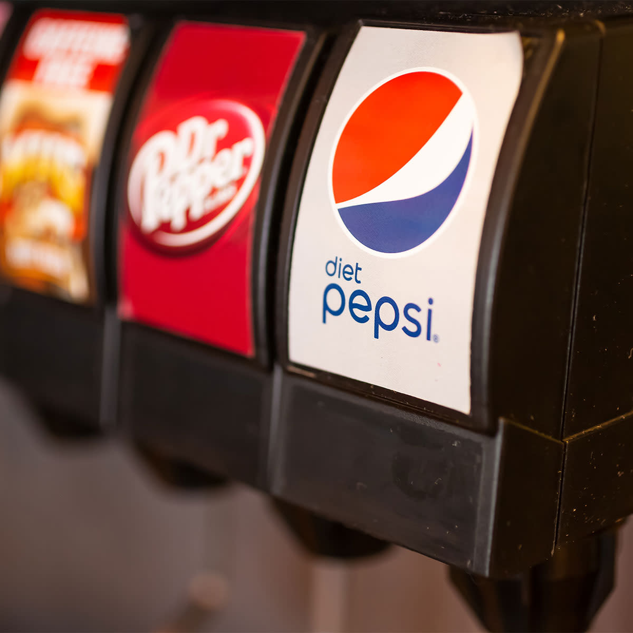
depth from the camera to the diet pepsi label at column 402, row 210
Roughly 0.399 m.
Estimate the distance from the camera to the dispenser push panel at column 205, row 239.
Roughly 0.459 m.
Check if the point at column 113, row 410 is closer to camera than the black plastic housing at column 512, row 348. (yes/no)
No.
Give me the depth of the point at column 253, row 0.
Roughly 0.501 m.
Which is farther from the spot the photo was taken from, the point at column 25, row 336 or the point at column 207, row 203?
The point at column 25, row 336.
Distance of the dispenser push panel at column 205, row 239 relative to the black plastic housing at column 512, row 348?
Roughly 0.125 m.
